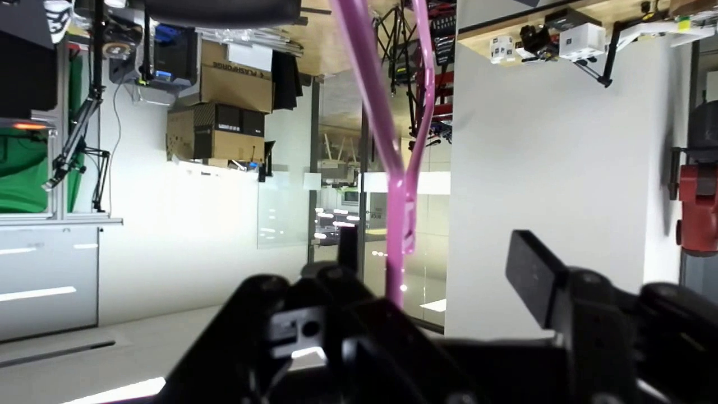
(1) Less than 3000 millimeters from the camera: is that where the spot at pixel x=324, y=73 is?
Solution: No
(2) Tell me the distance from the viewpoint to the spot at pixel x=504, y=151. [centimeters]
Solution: 224.2 centimeters
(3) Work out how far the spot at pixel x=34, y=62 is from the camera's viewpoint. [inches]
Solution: 75.3 inches
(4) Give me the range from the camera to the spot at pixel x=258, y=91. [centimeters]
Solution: 382.0 centimeters
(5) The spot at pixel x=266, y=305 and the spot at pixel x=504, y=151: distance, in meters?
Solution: 2.305 meters
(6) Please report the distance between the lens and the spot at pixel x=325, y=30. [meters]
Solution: 3.586 meters
